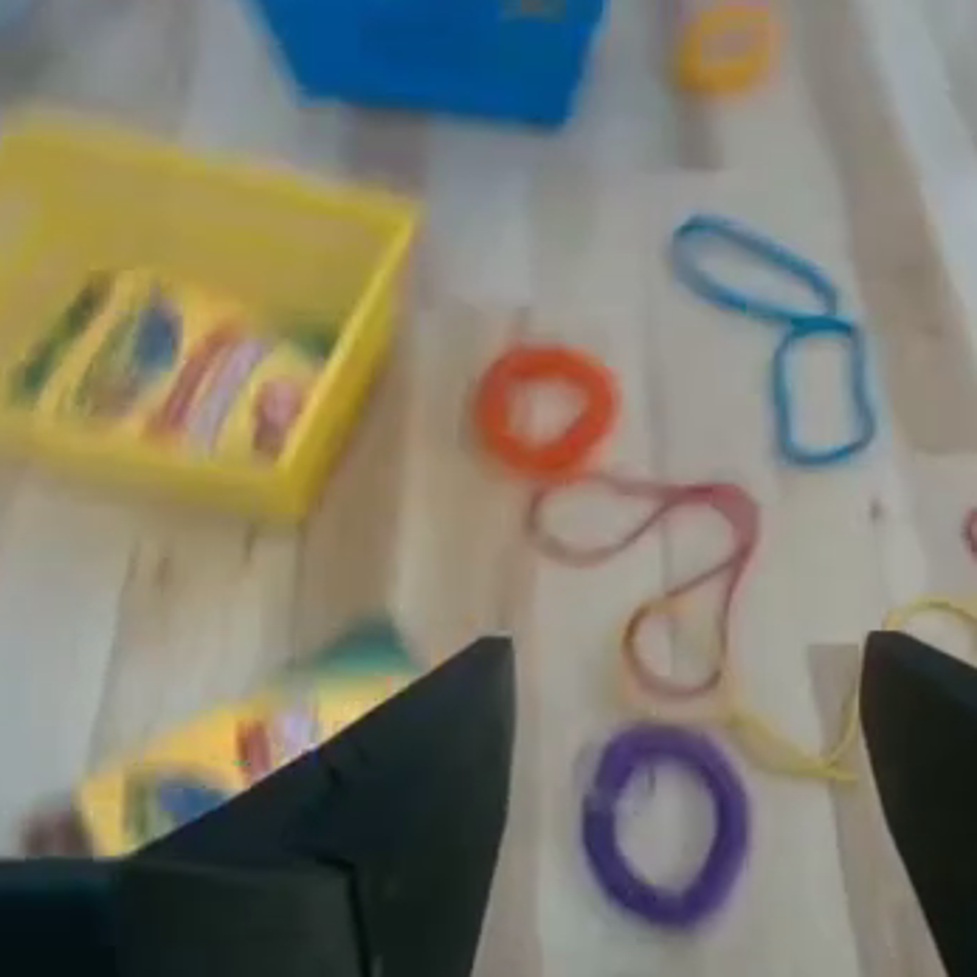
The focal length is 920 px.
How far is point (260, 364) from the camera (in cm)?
32.2
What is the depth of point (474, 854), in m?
0.085
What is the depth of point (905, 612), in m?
0.306
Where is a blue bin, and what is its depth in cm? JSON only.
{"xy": [477, 57], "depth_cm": 38.3}
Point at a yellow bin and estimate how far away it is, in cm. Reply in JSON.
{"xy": [77, 201], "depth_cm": 32.6}
